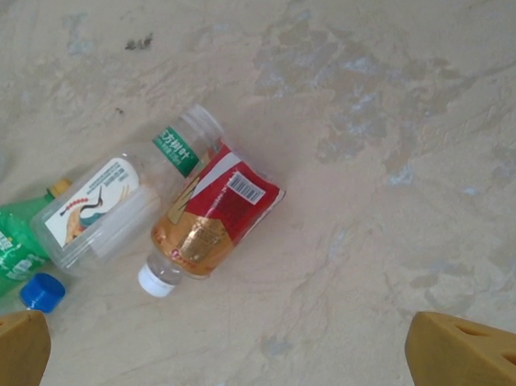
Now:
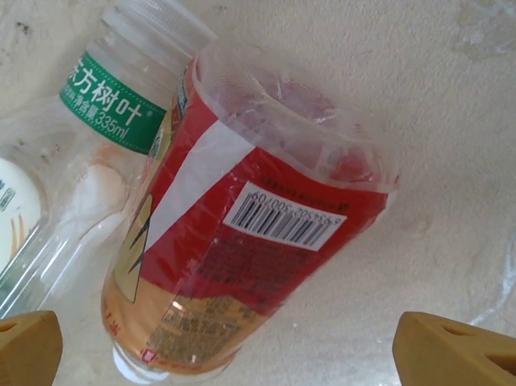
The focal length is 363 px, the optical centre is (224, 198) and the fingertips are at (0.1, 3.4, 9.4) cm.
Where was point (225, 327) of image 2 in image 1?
[213, 239]
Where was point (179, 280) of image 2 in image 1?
[203, 208]
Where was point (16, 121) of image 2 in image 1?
[132, 148]
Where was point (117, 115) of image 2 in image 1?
[179, 154]
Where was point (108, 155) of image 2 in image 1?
[170, 171]
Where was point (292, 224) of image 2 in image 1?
[247, 190]
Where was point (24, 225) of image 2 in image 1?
[129, 189]
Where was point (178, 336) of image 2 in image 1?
[193, 240]
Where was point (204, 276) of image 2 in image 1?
[214, 207]
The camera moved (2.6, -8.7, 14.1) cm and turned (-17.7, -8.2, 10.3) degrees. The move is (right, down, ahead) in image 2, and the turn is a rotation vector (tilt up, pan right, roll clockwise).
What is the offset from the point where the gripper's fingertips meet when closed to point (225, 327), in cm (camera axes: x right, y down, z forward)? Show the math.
Match in image 1: (213, 239)
Lens distortion: small
With the camera's turn undone = (213, 239) rotated by (17.7, 8.2, -10.3) degrees = (263, 123)
Shift in y = 123 - 327 = -204 px
Pixels from centre = 123 - 198 = -75 px
Depth = (focal length · move down - pixels from centre · move ahead) / shift = (363 · (-8.7) - (-75) · 14.1) / (-204) = (-3158.1 - (-1057.5)) / (-204) = -2100.6 / (-204) = 10.3 cm
Right of the camera = (x - centre x) · depth / focal length = (225 - 224) · 10.3 / 363 = 0.0 cm
Down from the camera = (y - centre y) · depth / focal length = (327 - 198) · 10.3 / 363 = 3.7 cm
From the fingertips = (right, down, depth) - fingertips = (0.0, 3.7, 10.3) - (0.1, 3.4, 9.4) = (-0.1, 0.3, 0.9) cm
Between the fingers? maybe
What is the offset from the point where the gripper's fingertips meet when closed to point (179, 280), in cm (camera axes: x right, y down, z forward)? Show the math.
Match in image 1: (203, 208)
Lens distortion: small
With the camera's turn undone = (203, 208) rotated by (17.7, 8.2, -10.3) degrees = (247, 92)
Shift in y = 92 - 280 = -188 px
Pixels from centre = 92 - 198 = -106 px
Depth = (focal length · move down - pixels from centre · move ahead) / shift = (363 · (-8.7) - (-106) · 14.1) / (-188) = (-3158.1 - (-1494.6)) / (-188) = -1663.5 / (-188) = 8.8 cm
Right of the camera = (x - centre x) · depth / focal length = (179 - 224) · 8.8 / 363 = -1.1 cm
Down from the camera = (y - centre y) · depth / focal length = (280 - 198) · 8.8 / 363 = 2.0 cm
From the fingertips = (right, down, depth) - fingertips = (-1.1, 2.0, 8.8) - (0.1, 3.4, 9.4) = (-1.2, -1.4, -0.6) cm
Between the fingers? maybe
